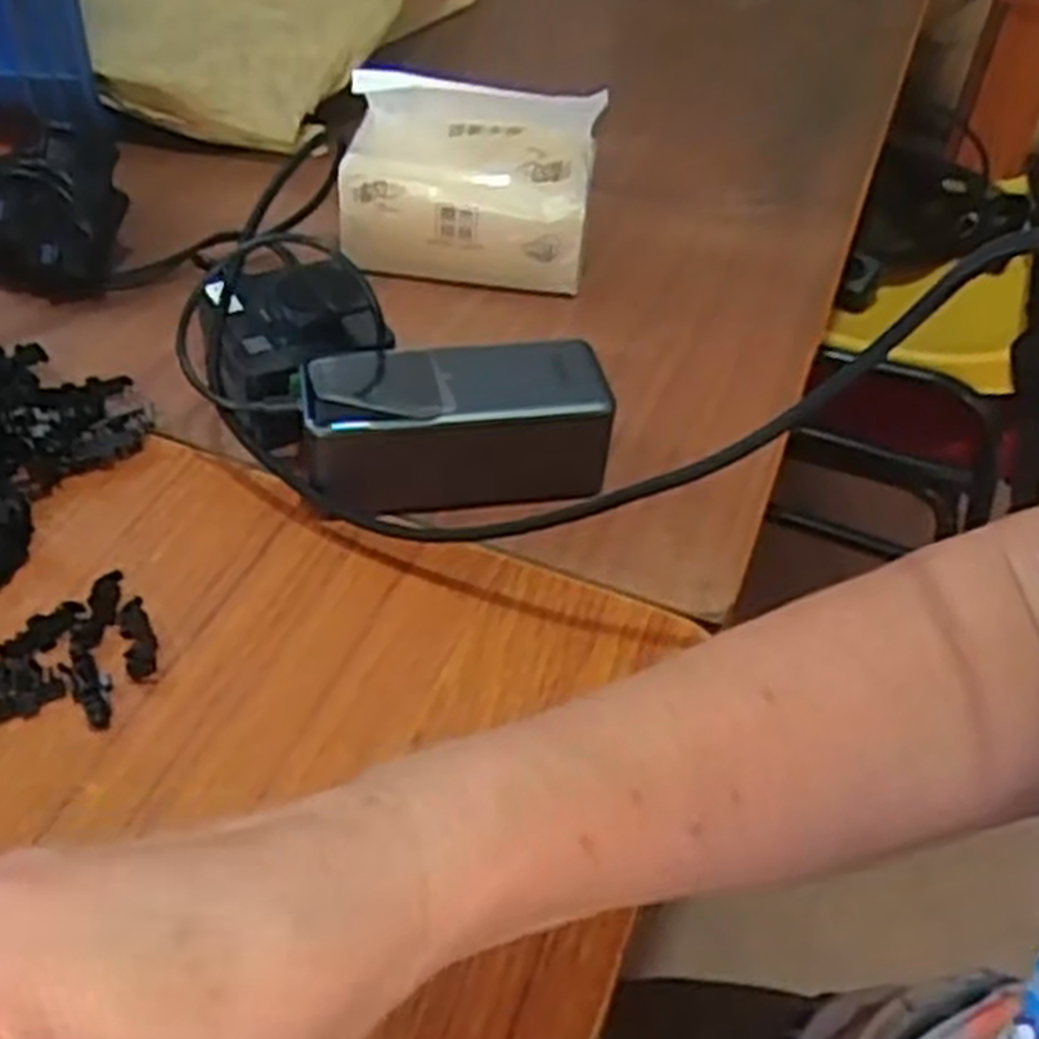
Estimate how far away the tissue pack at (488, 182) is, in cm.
59.3
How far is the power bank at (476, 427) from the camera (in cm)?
47.6
